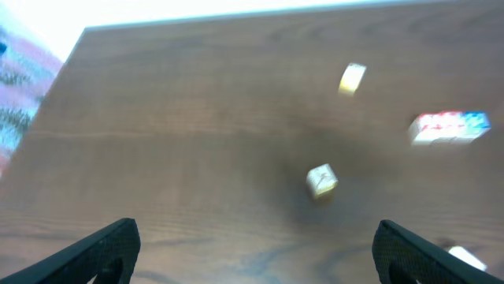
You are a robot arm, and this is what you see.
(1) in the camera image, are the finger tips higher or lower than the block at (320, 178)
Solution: lower
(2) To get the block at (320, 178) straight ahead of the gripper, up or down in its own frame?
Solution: down
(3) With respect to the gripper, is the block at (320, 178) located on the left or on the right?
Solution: right
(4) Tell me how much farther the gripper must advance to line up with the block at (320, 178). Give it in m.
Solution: 0.239
